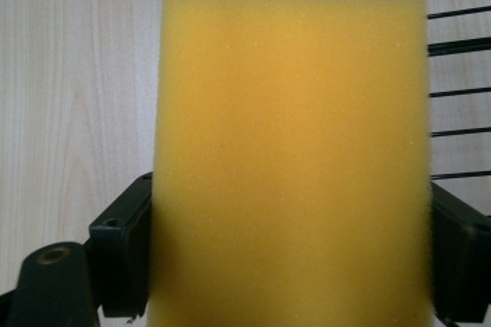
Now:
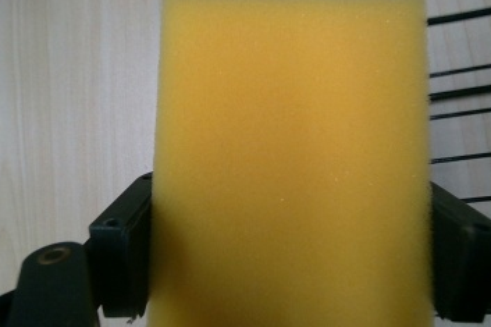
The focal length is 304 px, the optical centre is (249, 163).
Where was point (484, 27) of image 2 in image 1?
out of view
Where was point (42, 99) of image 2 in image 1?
[123, 24]
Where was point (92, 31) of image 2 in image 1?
out of view
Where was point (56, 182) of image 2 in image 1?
[139, 112]
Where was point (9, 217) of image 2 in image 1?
[83, 148]
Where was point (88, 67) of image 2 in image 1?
out of view
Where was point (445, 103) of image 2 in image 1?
out of view
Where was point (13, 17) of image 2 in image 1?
out of view
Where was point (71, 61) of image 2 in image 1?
out of view
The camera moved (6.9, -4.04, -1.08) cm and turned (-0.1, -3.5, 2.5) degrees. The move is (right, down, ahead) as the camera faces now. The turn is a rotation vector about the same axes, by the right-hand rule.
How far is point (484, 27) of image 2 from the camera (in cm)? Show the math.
In image 1: out of view, so can't triangulate
Depth by eye ~ 15.7 cm
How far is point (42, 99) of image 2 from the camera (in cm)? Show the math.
In image 1: (123, 24)
Lens distortion: small
Corrected for the turn = (123, 24) rotated by (0.1, 3.5, -2.5) degrees = (138, 32)
Shift in x = 138 - 42 = 96 px
Pixels from centre = 138 - 249 = -111 px
Depth = (focal length * move right - pixels from centre * move ahead) / shift = (304 * 6.9 - (-111) * (-1.08)) / 96 = (2097.6 - 119.88) / 96 = 1977.72 / 96 = 20.6 cm
